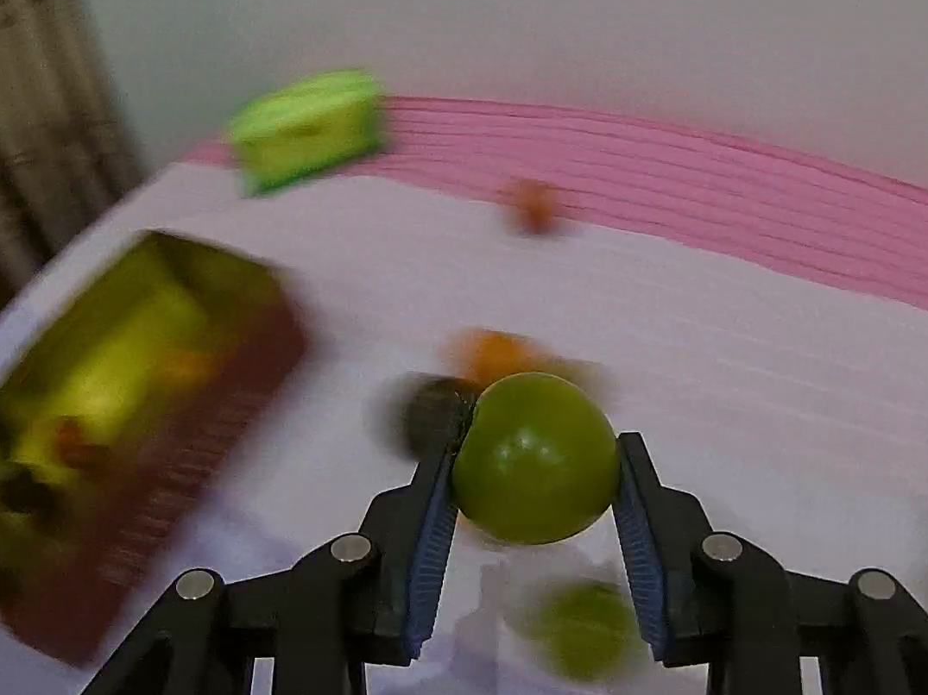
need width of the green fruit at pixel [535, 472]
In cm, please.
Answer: Around 3.4 cm, I'd say.
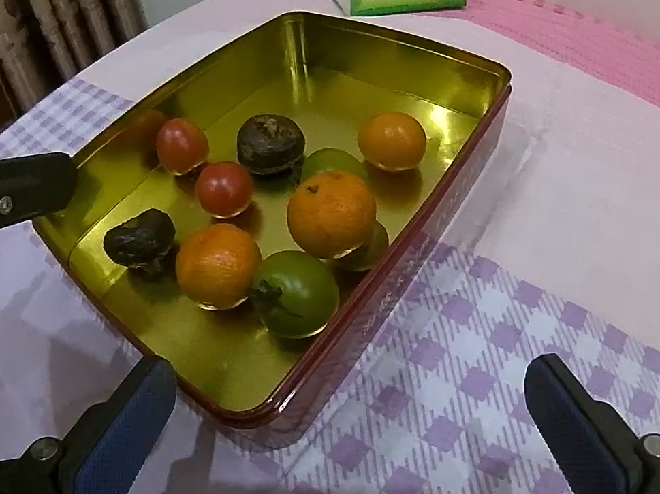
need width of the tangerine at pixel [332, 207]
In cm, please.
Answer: Around 3.7 cm, I'd say.
